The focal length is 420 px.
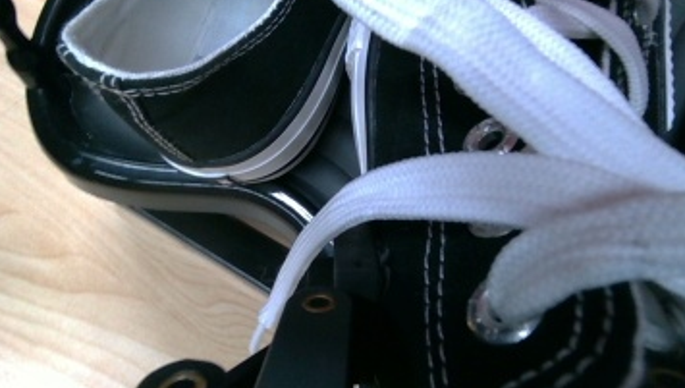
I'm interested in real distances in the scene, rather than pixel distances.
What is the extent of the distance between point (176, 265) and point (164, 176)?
111 millimetres

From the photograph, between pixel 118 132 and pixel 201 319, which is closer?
pixel 118 132

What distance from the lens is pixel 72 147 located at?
0.594ft

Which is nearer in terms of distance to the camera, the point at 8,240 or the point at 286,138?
the point at 286,138

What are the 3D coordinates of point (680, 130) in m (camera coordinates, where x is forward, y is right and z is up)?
(0.158, 0.128, 0.024)

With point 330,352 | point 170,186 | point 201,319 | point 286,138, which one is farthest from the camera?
point 201,319

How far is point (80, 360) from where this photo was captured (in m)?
0.24

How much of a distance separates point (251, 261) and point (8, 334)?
0.14 meters

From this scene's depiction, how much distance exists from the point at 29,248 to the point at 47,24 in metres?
0.15

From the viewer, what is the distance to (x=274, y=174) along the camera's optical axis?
167mm

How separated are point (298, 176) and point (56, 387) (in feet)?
0.62

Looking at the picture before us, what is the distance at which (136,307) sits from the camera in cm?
25.2

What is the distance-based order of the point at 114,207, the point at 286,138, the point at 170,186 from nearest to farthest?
1. the point at 286,138
2. the point at 170,186
3. the point at 114,207

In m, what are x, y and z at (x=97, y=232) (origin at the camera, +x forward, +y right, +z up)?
(0.272, -0.159, -0.025)

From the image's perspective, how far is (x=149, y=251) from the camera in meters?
0.27

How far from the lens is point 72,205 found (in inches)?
10.98

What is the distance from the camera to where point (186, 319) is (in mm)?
251

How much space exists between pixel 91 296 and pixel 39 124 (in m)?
0.12

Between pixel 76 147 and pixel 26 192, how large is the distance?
0.462ft

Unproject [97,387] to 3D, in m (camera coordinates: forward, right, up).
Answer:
(0.231, -0.137, -0.108)

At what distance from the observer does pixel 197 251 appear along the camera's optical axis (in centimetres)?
27.1

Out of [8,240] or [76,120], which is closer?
[76,120]

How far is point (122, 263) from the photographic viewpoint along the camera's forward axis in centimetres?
26.4
